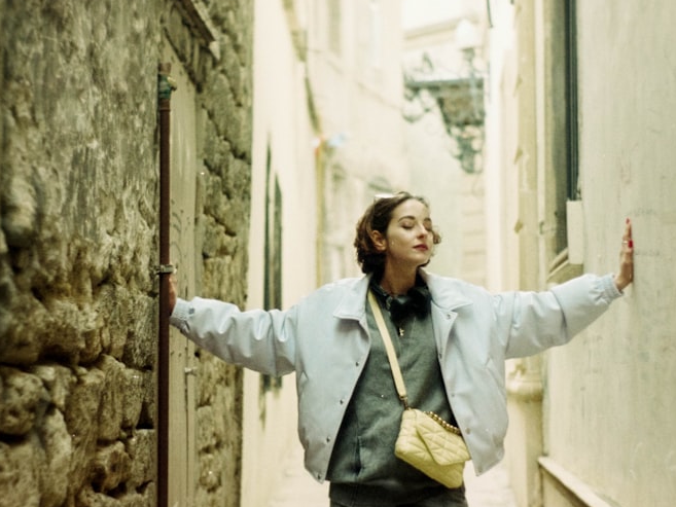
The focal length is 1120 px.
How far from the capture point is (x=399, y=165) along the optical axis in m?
23.1

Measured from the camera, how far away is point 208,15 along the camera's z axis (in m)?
4.69

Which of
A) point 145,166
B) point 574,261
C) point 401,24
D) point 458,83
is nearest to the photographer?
point 145,166

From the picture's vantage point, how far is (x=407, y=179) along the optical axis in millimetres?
24191

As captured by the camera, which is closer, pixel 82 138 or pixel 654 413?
pixel 82 138

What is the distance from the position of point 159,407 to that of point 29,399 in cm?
116

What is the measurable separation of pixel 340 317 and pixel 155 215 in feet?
2.18

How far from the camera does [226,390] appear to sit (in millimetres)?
5428

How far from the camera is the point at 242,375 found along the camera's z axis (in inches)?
237

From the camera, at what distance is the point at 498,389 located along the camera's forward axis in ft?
10.7

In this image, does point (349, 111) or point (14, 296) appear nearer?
point (14, 296)

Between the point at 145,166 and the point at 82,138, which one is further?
the point at 145,166

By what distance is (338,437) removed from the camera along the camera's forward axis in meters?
3.25

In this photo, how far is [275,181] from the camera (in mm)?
8891

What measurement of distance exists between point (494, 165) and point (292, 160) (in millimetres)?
2643

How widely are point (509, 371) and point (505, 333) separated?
20.1ft

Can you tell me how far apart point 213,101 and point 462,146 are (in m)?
14.2

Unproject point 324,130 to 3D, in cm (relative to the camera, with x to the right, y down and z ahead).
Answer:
(-21, -195, 1778)

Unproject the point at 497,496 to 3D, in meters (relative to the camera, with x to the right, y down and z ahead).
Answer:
(1.32, 2.00, 9.21)

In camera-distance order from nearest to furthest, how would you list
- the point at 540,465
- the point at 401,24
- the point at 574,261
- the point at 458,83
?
the point at 574,261 → the point at 540,465 → the point at 458,83 → the point at 401,24

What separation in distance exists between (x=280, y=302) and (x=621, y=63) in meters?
5.69

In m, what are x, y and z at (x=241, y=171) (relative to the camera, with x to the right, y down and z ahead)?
(-0.51, -0.43, 5.92)

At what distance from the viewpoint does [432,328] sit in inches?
130
